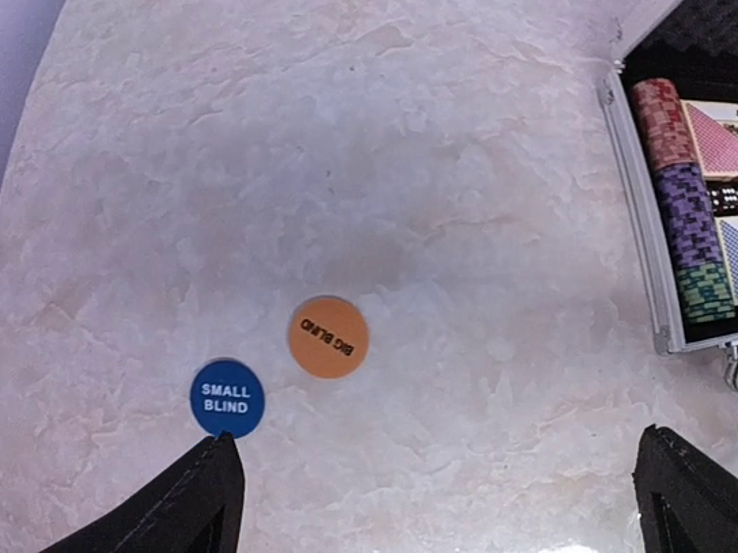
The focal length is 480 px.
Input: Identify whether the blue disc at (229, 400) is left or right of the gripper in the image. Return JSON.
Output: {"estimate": "left"}
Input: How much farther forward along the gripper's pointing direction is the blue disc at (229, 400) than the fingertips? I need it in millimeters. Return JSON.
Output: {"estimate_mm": 127}
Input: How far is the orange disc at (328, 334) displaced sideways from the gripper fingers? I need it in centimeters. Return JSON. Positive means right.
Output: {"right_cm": -6.2}
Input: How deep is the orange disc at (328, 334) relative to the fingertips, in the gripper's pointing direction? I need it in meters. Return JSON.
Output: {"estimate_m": 0.160}
